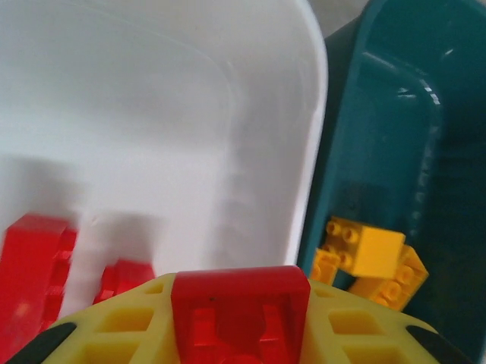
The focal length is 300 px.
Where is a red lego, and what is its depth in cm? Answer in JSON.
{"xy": [238, 316], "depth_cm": 6.6}
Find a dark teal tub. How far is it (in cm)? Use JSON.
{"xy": [400, 167], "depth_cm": 23.9}
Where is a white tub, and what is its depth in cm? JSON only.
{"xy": [161, 121], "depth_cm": 16.4}
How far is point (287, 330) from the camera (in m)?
0.07
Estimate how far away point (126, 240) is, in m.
0.16
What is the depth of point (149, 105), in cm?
16.0
